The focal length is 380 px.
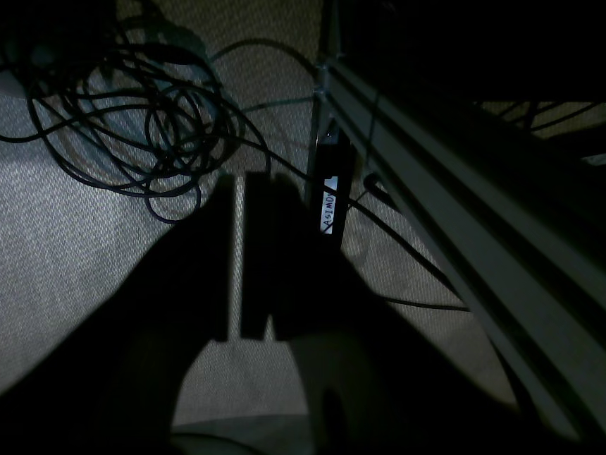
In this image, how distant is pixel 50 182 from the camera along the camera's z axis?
2.235ft

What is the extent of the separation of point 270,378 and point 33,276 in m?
0.681

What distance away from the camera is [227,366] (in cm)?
105.3

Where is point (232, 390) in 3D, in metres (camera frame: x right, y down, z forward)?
(-0.211, 0.480, 1.108)

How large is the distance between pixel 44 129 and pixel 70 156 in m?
0.062

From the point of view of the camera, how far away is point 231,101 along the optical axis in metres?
0.661

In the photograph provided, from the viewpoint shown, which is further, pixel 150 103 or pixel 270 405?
pixel 270 405

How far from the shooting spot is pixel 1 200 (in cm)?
68.6

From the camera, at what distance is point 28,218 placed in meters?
0.713

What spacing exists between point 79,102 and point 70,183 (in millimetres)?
161

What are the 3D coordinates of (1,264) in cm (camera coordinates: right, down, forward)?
(-66.1, 8.2, 76.1)

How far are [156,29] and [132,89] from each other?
107mm

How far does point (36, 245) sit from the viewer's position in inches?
29.45

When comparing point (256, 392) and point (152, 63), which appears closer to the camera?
point (152, 63)

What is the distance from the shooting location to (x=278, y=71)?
65.0cm

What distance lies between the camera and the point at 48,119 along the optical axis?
623 millimetres

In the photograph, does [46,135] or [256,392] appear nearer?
[46,135]

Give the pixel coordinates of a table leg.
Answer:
(512, 276)
